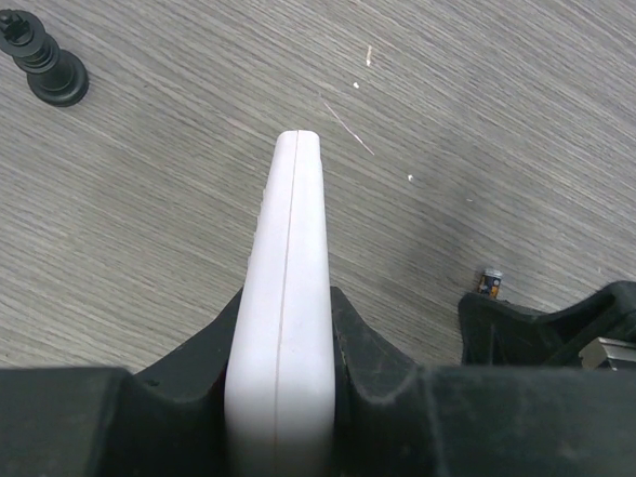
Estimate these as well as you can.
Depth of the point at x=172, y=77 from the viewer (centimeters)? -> About 22 cm.
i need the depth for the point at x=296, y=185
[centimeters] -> Its depth is about 13 cm.
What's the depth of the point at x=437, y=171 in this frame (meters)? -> 0.26 m, roughly.
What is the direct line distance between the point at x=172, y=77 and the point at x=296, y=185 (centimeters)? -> It comes to 13 cm.
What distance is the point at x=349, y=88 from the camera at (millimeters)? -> It's 246 mm away.
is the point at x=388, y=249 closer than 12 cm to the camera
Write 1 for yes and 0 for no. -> 0
